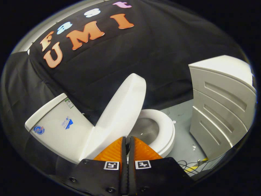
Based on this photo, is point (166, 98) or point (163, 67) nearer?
point (163, 67)

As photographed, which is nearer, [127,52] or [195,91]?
[195,91]

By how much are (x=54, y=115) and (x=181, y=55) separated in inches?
53.83

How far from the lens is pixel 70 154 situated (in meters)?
0.284

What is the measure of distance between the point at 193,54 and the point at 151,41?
0.622 m

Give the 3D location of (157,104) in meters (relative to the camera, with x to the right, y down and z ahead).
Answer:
(0.355, 0.100, 1.123)

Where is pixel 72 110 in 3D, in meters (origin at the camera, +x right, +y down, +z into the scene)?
(-0.406, 0.100, 0.507)

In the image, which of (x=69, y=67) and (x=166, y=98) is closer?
(x=69, y=67)

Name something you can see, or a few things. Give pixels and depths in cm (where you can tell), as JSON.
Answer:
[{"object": "black cloth wall", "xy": [163, 54], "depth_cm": 82.3}, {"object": "seat", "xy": [167, 130]}, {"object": "tank", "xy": [59, 126], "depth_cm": 33.7}, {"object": "white cabinet", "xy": [218, 109]}, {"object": "lid", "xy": [120, 109]}, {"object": "bowl", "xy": [145, 130]}]

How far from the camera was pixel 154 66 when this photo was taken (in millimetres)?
896

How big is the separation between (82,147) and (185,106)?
119.9cm

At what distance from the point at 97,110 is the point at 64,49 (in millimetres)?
1109

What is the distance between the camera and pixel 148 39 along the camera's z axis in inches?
29.47

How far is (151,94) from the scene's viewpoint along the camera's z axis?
1061 mm

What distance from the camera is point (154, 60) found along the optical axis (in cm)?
86.2

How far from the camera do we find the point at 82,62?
2.728 ft

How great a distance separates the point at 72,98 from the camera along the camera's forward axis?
105.2cm

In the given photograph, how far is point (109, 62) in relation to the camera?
2.897 feet
